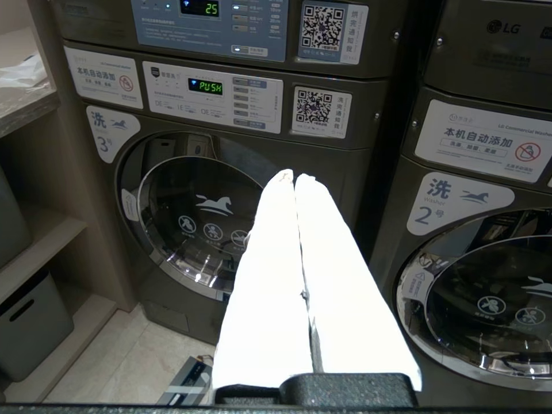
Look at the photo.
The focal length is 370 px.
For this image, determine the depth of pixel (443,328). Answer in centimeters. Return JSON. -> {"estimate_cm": 90.2}
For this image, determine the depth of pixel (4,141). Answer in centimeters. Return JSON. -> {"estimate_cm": 102.1}
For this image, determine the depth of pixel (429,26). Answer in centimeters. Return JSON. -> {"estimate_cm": 58.9}
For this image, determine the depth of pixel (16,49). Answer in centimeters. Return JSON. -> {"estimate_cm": 105.6}
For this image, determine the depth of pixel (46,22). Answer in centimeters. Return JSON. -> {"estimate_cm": 74.1}
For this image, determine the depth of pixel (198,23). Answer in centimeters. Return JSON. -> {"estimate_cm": 63.0}
